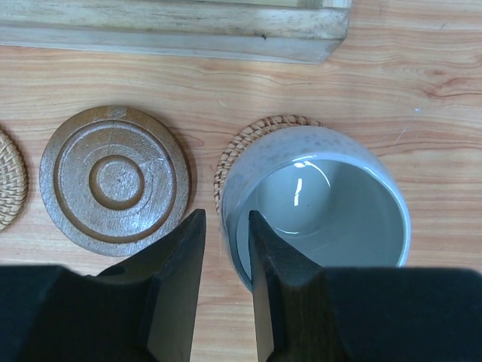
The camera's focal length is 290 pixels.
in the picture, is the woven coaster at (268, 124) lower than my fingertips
no
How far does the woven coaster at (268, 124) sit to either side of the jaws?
2.8 centimetres right
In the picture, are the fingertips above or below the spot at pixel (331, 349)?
above
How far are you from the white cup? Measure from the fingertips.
approx. 8.5 centimetres
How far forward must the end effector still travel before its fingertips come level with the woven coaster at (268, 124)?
approx. 8.4 centimetres
